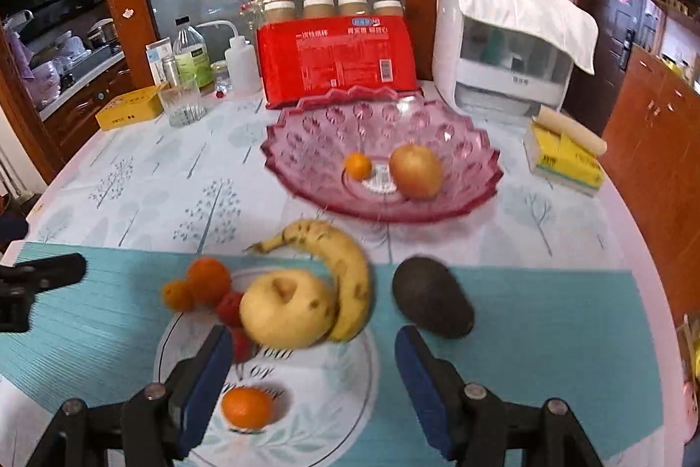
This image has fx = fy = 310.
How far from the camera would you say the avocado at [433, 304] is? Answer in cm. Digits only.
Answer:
22.4
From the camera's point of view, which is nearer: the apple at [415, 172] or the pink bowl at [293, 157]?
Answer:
apple
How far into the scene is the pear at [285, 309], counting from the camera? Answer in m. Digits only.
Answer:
0.218
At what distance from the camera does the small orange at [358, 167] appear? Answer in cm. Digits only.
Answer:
35.5
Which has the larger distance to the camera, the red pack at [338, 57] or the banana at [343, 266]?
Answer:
red pack
